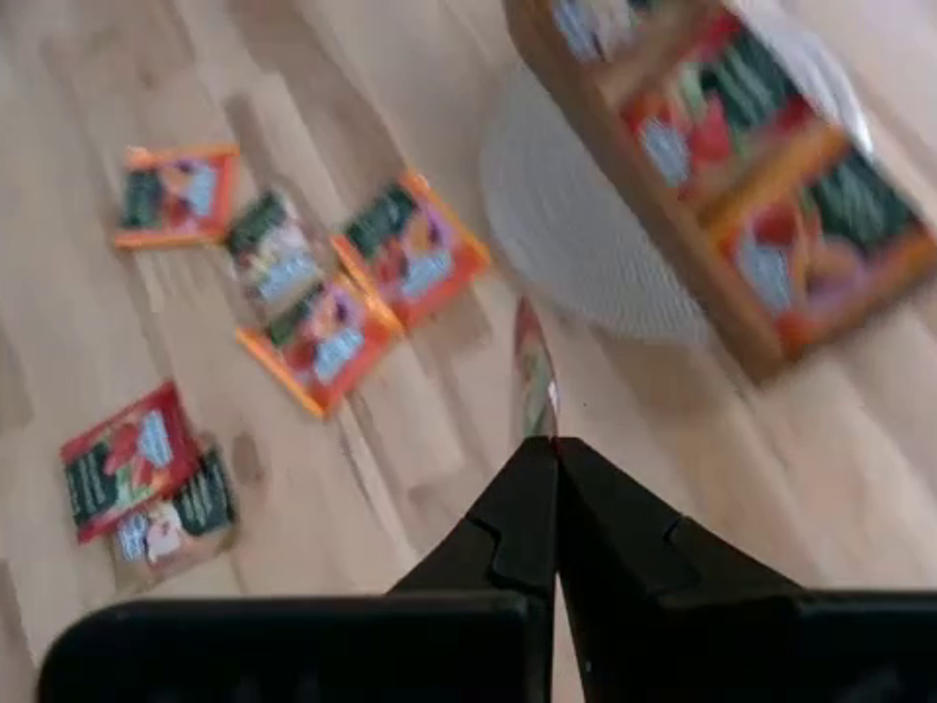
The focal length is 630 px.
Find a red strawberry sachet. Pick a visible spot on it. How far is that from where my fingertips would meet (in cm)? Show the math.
Where the fingertips would meet: pixel (563, 459), depth ≈ 10.9 cm
Red strawberry sachet: pixel (131, 459), depth ≈ 34.6 cm
Forward = object depth − fingertip depth = 34.6 − 10.9 = 23.7 cm
Right of the fingertips ≈ -21.5 cm
Down from the fingertips ≈ 4.1 cm
Distance = √(forward² + right² + down²) = √(23.7² + (-21.5)² + 4.1²) = 32.3 cm
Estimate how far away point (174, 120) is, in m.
0.408
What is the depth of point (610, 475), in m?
0.088
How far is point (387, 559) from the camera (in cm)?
31.6
